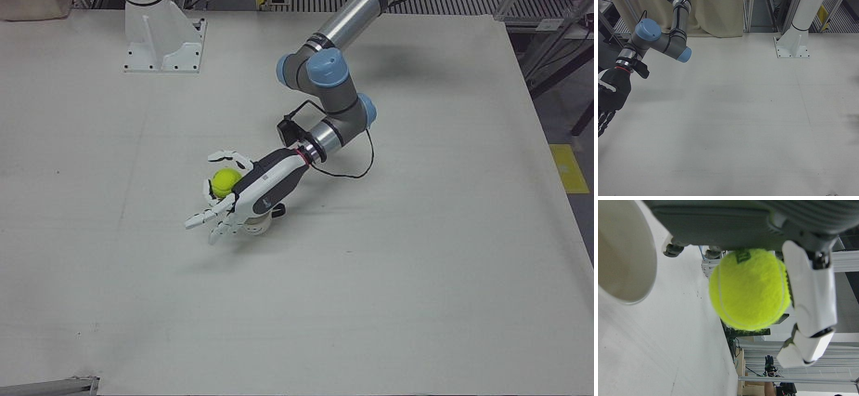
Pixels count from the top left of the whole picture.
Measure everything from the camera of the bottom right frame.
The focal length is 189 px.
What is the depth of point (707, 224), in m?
0.085
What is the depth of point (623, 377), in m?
0.274
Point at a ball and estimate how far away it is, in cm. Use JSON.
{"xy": [749, 290], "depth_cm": 11.1}
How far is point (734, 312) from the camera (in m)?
0.120
